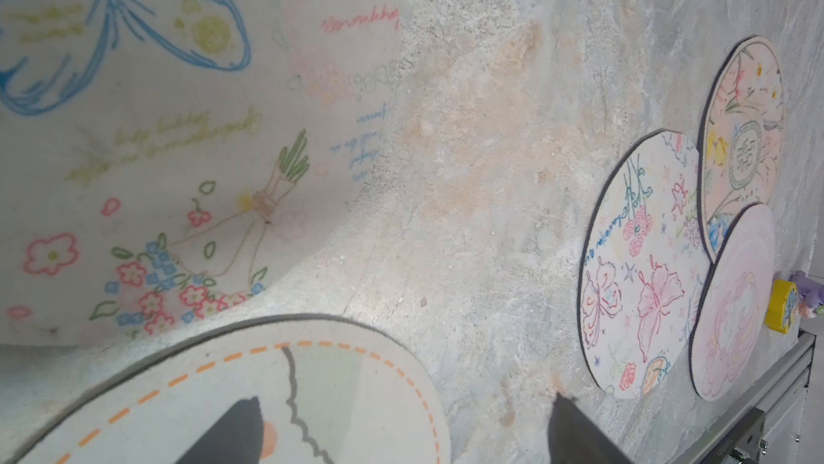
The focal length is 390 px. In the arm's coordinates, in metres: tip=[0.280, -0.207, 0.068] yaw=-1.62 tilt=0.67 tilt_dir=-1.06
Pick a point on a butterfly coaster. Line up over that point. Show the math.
Butterfly coaster: at (104, 63)
Going straight down, the gripper lands at: (325, 312)
Offset right in the picture ≈ -0.057 m
Offset up in the picture ≈ 0.078 m
Picture right, in the arm's axes = (cos(yaw), sin(yaw)) = (cos(-1.62), sin(-1.62)) = (-0.049, -0.999)
Picture up, in the arm's axes = (-sin(yaw), cos(yaw)) = (0.999, -0.049)
Move = offset right · picture right + offset up · picture up = -0.057 · (-0.049, -0.999) + 0.078 · (0.999, -0.049) = (0.081, 0.053) m
Target = tip + move = (0.280, -0.207) + (0.081, 0.053) = (0.361, -0.154) m
Distance to move = √(0.081² + 0.053²) = 0.097 m
Already lined up (within 0.02 m)? 0.097 ≥ 0.02, so no
